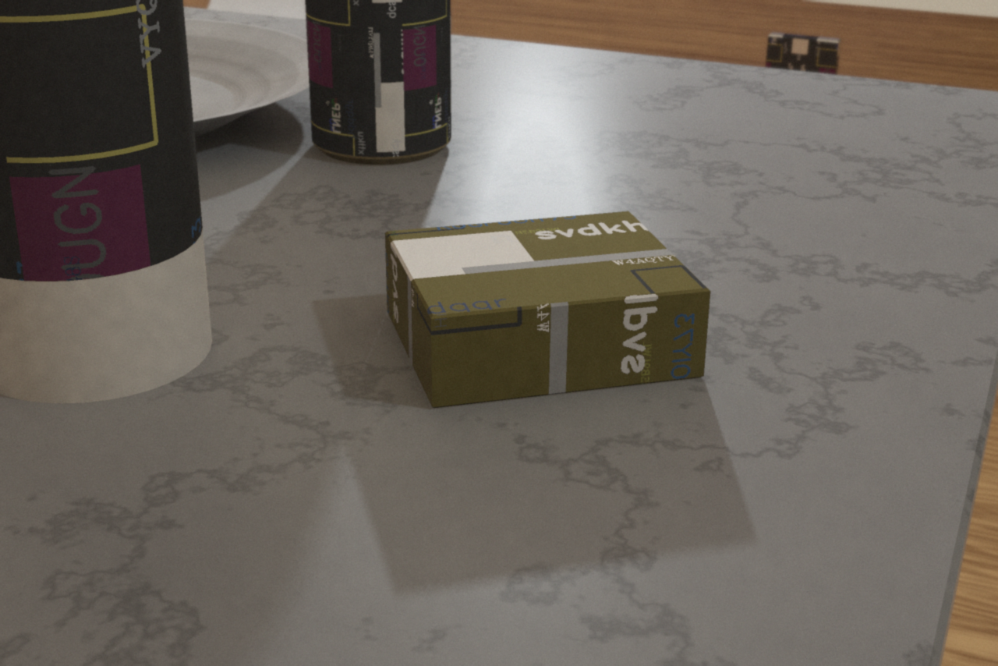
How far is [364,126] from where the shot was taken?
2.046 feet

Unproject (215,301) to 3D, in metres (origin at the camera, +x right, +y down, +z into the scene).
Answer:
(-0.100, -0.011, 0.492)

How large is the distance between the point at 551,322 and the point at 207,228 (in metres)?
0.20

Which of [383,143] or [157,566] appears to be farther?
[383,143]

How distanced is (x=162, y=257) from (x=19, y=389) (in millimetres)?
60

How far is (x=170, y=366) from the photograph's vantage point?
0.43m

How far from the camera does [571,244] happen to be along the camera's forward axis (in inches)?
18.13

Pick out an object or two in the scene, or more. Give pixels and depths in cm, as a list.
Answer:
- box (543, 307): 41.5 cm

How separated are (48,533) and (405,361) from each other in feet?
0.44

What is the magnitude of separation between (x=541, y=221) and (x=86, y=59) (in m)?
0.17

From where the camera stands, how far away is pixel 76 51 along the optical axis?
0.38 metres

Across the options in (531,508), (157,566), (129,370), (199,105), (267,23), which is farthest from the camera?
(267,23)

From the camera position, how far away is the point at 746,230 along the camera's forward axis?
0.56 m

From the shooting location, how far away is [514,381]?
0.42 meters

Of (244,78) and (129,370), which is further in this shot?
(244,78)

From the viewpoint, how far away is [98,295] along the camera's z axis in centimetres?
40.9

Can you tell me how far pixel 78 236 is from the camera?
400 mm

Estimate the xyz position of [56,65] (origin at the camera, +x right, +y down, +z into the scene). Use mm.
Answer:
(-121, -73, 379)
